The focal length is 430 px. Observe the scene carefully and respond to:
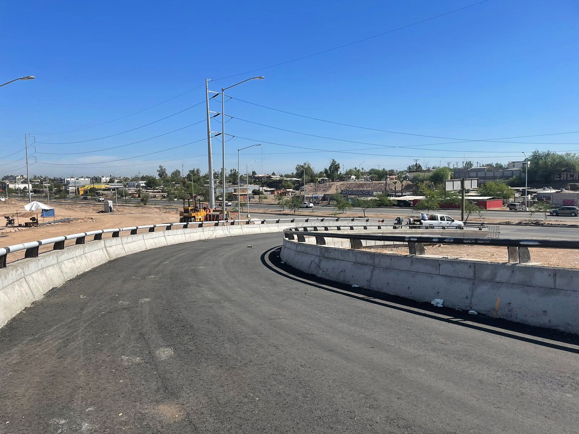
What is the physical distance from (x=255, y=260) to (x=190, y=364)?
1063 cm

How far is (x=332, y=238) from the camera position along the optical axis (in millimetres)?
23672

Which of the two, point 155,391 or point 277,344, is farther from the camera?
point 277,344

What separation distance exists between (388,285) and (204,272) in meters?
5.91

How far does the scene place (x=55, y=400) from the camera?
467 cm

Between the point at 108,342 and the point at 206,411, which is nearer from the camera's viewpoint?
the point at 206,411

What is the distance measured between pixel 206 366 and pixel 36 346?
111 inches

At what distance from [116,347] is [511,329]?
6.10 meters

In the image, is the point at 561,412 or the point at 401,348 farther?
the point at 401,348

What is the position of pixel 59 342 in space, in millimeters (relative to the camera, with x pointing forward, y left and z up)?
(6535, 3492, -1909)

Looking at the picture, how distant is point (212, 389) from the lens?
16.0ft

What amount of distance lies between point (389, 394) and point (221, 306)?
15.4ft

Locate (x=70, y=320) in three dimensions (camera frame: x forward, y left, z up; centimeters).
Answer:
(771, 392, -186)

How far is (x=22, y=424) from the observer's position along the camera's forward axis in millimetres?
4184

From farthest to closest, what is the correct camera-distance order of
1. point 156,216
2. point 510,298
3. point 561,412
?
point 156,216, point 510,298, point 561,412

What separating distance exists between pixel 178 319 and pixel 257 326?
1538 mm

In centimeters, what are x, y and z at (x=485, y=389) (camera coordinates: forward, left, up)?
(483, -219, -194)

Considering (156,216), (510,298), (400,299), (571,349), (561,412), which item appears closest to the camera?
(561,412)

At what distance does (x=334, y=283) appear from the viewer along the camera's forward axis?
11.5m

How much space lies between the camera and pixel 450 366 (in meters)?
5.46

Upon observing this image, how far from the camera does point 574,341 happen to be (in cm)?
625

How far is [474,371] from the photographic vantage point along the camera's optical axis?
5293 millimetres

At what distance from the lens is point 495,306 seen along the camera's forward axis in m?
7.58
